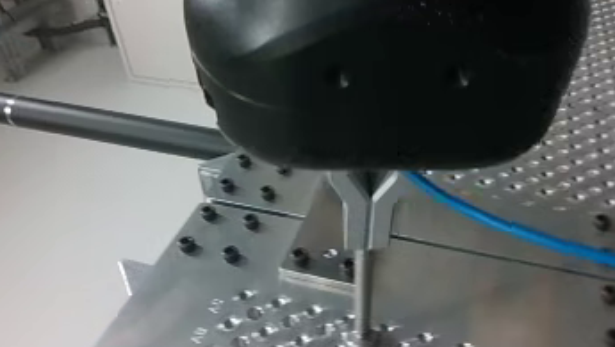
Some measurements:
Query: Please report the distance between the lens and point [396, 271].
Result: 0.31 m
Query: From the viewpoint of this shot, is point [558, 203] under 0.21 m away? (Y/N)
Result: N
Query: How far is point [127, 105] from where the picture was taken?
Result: 1.87 m
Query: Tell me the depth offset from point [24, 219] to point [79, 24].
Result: 0.67 m
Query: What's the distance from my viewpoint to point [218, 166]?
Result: 0.42 m
